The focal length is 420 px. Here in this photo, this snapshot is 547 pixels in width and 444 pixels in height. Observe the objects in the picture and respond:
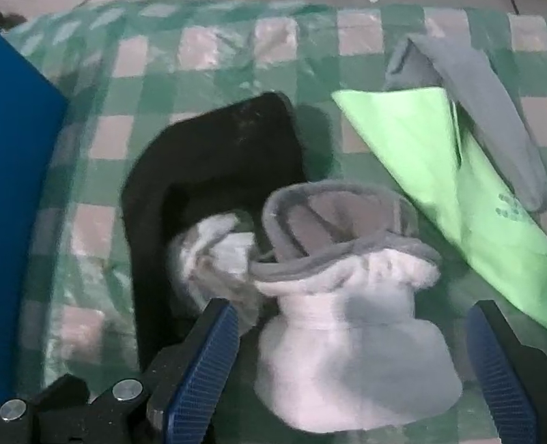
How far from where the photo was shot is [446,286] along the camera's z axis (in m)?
0.219

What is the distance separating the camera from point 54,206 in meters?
0.289

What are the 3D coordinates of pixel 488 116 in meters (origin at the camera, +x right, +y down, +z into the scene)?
(0.116, -0.058, 0.204)

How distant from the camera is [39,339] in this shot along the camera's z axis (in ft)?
0.849

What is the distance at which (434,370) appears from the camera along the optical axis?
0.163 meters

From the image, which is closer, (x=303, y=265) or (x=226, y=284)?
(x=303, y=265)

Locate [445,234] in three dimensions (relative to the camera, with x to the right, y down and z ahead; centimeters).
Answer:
(9.6, 0.7, 22.3)

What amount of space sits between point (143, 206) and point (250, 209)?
0.195ft

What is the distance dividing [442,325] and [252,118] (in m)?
0.156

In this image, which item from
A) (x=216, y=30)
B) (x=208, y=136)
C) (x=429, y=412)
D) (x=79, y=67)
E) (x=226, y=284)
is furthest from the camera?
(x=79, y=67)

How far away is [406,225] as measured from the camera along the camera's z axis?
196 mm

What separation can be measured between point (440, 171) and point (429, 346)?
101mm

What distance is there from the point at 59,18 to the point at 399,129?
0.365 meters

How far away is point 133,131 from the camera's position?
289 mm

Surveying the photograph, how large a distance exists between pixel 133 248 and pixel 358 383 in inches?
5.24

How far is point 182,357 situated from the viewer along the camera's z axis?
0.092 metres

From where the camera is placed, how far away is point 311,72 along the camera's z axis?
27.1cm

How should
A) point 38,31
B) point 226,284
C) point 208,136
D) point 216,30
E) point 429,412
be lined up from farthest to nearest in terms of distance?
1. point 38,31
2. point 216,30
3. point 208,136
4. point 226,284
5. point 429,412

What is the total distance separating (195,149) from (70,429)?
17.0 centimetres

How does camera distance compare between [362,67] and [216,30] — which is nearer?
[362,67]

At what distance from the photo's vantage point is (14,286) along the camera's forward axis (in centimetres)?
28.3

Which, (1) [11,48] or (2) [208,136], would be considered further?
(1) [11,48]

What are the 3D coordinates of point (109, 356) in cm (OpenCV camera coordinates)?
(-10.6, 8.4, 24.4)
